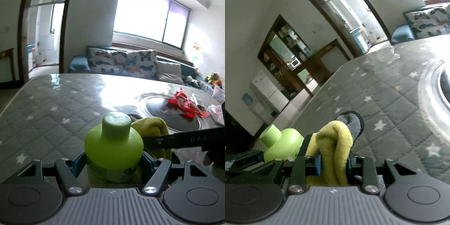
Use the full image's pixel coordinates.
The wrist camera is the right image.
Of point (343, 60) and the folded yellow cloth at (337, 143), nearest the camera position is the folded yellow cloth at (337, 143).
Of point (259, 132) and point (336, 64), nearest the camera position is point (336, 64).
Of point (413, 140) and point (412, 43), nearest the camera position is point (413, 140).
